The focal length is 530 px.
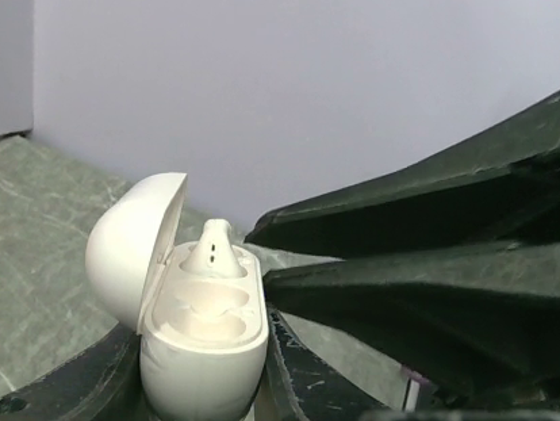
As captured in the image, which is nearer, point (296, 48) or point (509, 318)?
point (509, 318)

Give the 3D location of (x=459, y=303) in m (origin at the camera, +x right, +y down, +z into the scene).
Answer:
(0.043, 0.022, 0.129)

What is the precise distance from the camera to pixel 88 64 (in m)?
0.822

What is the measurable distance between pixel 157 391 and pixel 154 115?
774mm

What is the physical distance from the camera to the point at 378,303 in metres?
0.133

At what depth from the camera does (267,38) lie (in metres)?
0.709

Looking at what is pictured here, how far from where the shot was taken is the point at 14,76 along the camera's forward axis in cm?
83.8

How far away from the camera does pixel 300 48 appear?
700 mm

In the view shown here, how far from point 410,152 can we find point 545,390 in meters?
0.576

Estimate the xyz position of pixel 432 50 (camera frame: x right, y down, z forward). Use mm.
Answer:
(176, -185, 649)

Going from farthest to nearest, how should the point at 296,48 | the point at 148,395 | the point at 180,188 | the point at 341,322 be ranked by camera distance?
the point at 296,48
the point at 341,322
the point at 180,188
the point at 148,395

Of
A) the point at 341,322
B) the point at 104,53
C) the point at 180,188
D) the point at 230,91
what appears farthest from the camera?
the point at 104,53

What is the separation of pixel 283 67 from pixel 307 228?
59.4 cm

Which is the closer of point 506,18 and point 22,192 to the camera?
point 506,18

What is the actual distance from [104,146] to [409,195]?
0.804m

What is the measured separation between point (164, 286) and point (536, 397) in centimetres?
10.8

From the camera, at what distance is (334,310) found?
0.138 meters

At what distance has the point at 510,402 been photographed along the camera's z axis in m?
0.155

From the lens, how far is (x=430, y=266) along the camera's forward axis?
131 millimetres

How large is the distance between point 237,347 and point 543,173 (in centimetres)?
9.3

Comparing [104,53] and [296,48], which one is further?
[104,53]

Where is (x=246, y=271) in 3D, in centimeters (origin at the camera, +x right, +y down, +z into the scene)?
(-0.8, 1.5, 12.6)

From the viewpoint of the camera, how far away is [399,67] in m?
0.667
